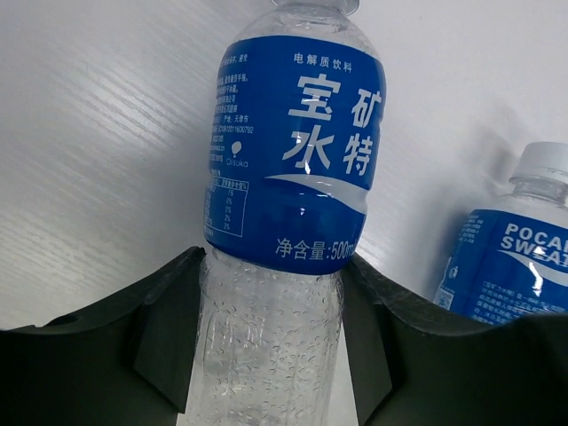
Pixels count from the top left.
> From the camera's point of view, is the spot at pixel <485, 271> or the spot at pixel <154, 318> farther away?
The spot at pixel <485, 271>.
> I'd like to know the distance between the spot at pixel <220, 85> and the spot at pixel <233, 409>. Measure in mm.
Around 112 mm.
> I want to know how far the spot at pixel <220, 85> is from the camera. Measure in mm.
Around 119 mm.
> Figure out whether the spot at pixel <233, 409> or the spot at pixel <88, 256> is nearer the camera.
The spot at pixel <233, 409>.
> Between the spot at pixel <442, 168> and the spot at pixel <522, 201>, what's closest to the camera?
The spot at pixel <522, 201>.
